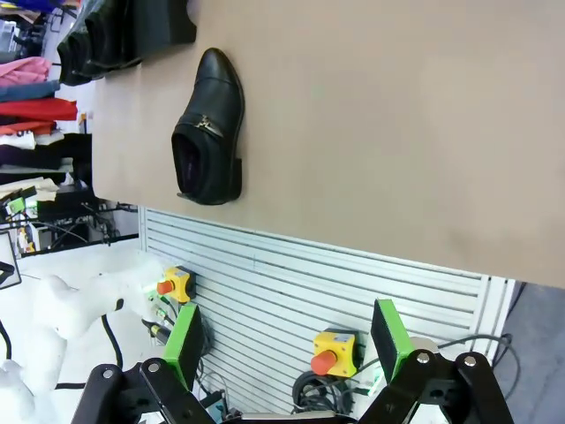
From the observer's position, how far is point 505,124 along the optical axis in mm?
295

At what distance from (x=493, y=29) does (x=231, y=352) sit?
2.958 ft

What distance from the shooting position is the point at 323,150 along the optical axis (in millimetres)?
438

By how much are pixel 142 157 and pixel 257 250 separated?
355 mm

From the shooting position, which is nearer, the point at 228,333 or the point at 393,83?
the point at 393,83

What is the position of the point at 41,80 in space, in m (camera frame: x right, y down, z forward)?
(-1.519, -0.849, 1.455)

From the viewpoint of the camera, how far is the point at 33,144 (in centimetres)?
141.4

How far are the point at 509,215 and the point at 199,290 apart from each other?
0.78m

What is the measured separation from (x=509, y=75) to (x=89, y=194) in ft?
11.07

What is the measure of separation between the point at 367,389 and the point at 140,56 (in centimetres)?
82.1

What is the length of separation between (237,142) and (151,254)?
2.089 feet

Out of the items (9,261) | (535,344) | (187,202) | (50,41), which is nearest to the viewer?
(187,202)

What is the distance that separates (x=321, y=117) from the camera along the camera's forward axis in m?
0.43

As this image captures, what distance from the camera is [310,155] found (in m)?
0.45

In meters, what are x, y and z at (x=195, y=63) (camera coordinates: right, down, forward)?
(-0.176, -0.304, 0.568)

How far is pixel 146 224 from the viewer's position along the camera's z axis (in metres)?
1.00

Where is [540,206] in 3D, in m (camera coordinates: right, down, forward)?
(0.292, -0.012, 0.283)

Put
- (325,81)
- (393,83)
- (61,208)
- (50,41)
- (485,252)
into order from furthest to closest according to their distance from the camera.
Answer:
(50,41) > (61,208) > (325,81) > (393,83) > (485,252)

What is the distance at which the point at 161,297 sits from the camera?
89.7cm

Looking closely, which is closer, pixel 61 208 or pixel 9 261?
pixel 9 261

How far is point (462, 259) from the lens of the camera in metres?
0.35

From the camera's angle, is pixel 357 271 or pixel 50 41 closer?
pixel 357 271

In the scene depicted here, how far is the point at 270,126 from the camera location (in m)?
0.48
